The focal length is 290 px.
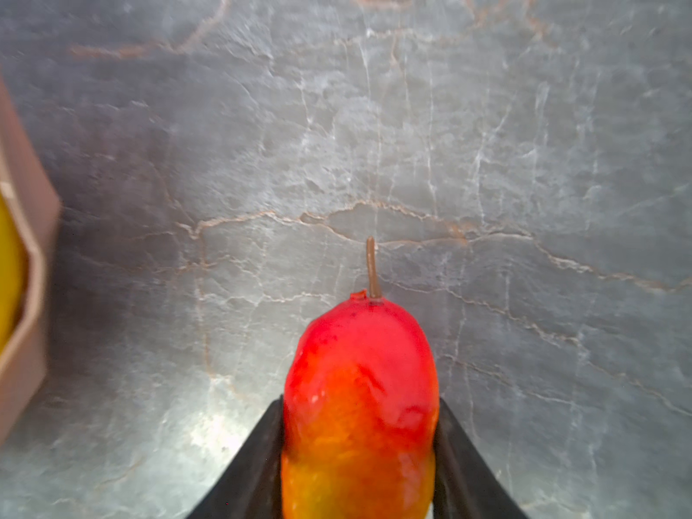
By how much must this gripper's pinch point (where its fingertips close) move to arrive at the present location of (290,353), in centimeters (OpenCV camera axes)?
(-2.6, -0.9, 3.6)

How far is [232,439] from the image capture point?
0.441 ft

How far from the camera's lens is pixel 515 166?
0.12m

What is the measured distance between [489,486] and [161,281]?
153 millimetres

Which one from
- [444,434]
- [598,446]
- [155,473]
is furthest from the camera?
[155,473]

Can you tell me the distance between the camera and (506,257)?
11.7 centimetres

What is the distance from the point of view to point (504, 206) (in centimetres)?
11.8

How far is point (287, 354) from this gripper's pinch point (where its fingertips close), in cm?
4.6

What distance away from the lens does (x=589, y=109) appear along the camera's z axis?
0.11 m

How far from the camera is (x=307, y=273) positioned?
13.3 cm

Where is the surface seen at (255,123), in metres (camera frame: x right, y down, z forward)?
(-0.045, -0.063, 0.143)

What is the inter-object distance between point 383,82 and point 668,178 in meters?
0.12

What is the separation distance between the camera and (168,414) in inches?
5.57

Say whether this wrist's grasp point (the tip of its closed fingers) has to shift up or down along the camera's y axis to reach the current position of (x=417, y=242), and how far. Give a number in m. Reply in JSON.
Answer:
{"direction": "up", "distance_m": 0.054}

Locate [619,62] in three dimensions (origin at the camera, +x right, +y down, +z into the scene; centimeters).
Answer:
(11.1, -7.5, 11.3)

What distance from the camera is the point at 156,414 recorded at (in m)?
0.14

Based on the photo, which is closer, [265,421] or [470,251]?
[265,421]

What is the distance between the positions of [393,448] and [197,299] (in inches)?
4.37

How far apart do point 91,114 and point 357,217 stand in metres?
0.16

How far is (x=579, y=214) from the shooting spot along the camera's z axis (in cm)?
11.2

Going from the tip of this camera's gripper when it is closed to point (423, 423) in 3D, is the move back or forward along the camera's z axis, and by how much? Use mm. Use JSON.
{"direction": "back", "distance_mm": 17}

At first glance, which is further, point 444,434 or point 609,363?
point 609,363

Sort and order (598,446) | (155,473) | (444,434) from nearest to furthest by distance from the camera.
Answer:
(444,434) < (598,446) < (155,473)

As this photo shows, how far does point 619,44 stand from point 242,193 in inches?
6.77

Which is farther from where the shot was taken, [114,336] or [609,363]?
[114,336]

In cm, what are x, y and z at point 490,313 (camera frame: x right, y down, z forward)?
(5.8, 2.0, 11.6)

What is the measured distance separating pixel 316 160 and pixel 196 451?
5.38 inches
